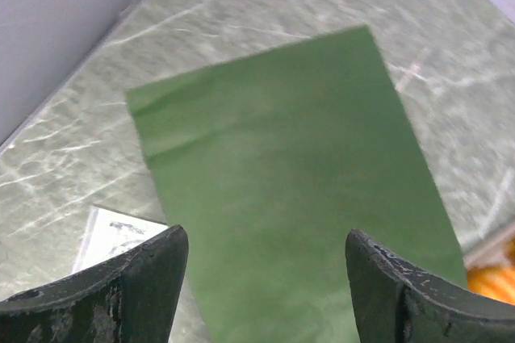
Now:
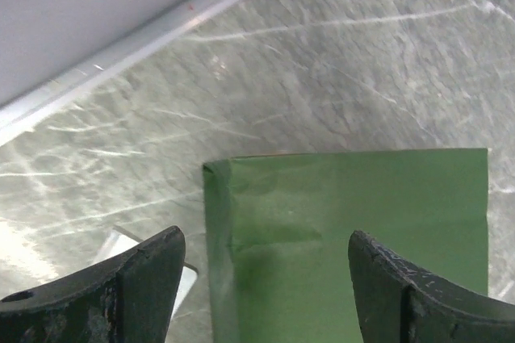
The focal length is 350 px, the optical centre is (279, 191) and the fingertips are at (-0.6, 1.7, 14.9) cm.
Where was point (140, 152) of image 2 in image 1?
[98, 140]
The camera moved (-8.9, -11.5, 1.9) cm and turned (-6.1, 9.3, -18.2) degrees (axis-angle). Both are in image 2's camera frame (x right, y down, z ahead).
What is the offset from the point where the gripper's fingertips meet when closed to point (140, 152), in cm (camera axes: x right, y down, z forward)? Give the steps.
In image 1: (98, 140)
Lens distortion: small
Without the rotation = (98, 140) rotated by (6.1, -9.3, 18.2) degrees = (48, 23)
Shift in y = 23 - 152 = -129 px
Pixels from centre = 23 - 191 = -168 px
Depth = (focal length * move down - pixels from centre * move ahead) / shift = (350 * (-11.5) - (-168) * 1.9) / (-129) = (-4025 - (-319.2)) / (-129) = -3705.8 / (-129) = 28.7 cm
Right of the camera = (x - centre x) * depth / focal length = (140 - 279) * 28.7 / 350 = -11.4 cm
Down from the camera = (y - centre y) * depth / focal length = (152 - 191) * 28.7 / 350 = -3.2 cm
From the fingertips = (right, down, depth) - fingertips = (-11.4, -3.2, 28.7) - (-0.6, 1.7, 14.9) = (-10.8, -4.9, 13.8) cm
Between the fingers? no
